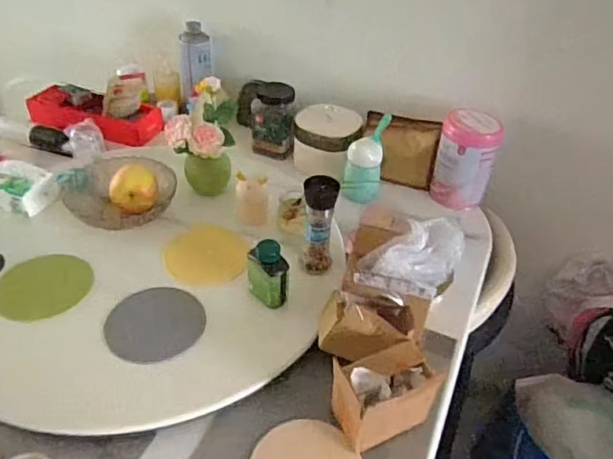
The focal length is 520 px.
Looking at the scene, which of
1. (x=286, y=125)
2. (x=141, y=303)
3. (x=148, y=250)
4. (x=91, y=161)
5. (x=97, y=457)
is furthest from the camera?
(x=286, y=125)

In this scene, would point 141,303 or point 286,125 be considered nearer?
point 141,303

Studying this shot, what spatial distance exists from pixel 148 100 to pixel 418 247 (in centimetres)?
96.9

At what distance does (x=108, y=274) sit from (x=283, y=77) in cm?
73.7

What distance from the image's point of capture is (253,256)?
0.861 m

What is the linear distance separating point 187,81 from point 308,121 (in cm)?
39.1

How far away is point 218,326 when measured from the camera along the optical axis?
2.868 feet

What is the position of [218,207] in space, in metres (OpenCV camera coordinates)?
(-0.177, -0.044, 1.056)

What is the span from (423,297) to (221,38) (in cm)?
95.4

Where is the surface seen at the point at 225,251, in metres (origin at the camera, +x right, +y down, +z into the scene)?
(-0.156, 0.042, 1.008)

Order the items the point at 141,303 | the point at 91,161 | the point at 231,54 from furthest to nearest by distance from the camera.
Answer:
the point at 231,54 → the point at 91,161 → the point at 141,303

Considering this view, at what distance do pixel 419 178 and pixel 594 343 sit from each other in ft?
1.928

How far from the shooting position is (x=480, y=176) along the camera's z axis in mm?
1148

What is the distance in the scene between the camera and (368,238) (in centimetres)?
92.3

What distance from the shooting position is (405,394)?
74.2 centimetres

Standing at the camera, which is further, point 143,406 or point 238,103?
point 238,103

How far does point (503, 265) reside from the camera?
1108mm

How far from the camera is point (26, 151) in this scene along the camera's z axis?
131.3cm

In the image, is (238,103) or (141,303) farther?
(238,103)

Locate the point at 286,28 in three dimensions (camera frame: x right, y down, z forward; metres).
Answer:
(-0.051, -0.519, 1.348)

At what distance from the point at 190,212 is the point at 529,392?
2.801 ft

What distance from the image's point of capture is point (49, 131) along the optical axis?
132.7 centimetres

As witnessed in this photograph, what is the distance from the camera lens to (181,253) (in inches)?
38.83
